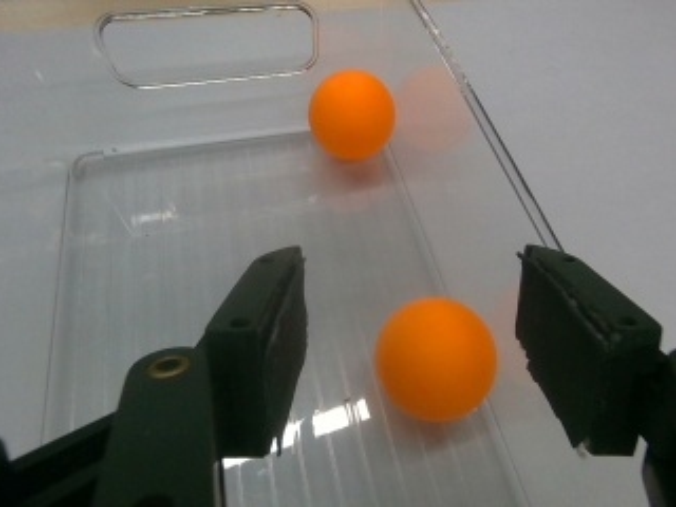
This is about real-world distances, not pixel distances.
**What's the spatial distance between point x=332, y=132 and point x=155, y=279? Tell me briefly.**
9.9 centimetres

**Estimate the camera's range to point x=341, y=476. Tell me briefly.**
About 15.8 centimetres.

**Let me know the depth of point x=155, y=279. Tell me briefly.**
Looks like 19.7 centimetres.

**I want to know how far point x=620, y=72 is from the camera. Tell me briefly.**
28.2 centimetres, roughly.

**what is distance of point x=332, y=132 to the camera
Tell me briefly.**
Estimated at 20.6 centimetres.

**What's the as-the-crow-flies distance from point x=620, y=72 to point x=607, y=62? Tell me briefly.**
About 1.2 centimetres, straight-line.

